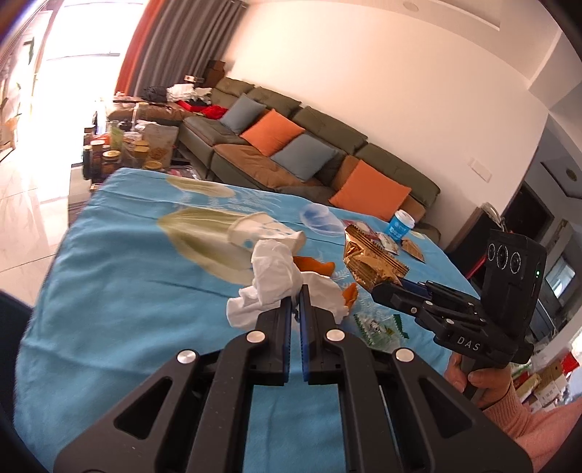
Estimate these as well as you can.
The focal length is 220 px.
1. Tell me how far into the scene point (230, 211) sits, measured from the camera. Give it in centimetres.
It's about 33.6 centimetres away.
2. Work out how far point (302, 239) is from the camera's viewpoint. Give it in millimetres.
The depth is 280 millimetres.
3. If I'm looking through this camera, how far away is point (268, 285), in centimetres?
Estimated at 10.9 centimetres.
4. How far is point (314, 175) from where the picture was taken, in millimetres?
The camera is 1719 millimetres from point (314, 175).
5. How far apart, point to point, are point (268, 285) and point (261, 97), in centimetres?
Around 245.9 centimetres.
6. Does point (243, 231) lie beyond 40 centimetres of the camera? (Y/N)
N
